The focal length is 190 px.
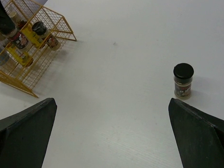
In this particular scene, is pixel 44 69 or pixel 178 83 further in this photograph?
pixel 44 69

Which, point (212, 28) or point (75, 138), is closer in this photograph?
point (75, 138)

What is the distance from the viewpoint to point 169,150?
1.382 ft

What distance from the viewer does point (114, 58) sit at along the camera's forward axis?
1.973ft

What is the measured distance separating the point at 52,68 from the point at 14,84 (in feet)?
0.432

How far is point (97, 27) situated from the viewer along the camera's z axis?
0.704 meters

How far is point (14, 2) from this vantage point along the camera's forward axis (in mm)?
633

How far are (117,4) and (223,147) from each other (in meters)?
0.755

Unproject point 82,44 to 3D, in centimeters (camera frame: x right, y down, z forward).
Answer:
(-10.6, -14.4, 68.0)

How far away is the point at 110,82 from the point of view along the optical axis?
21.96 inches

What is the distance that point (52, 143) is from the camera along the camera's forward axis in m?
0.511

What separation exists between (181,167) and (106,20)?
0.547 m

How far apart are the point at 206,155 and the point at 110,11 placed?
0.719 metres

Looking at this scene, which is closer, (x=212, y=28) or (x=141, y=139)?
(x=141, y=139)

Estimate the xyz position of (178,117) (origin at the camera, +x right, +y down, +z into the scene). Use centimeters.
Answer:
(4.5, 2.3, 12.8)

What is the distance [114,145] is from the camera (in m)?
0.460

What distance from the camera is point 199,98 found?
0.459 metres
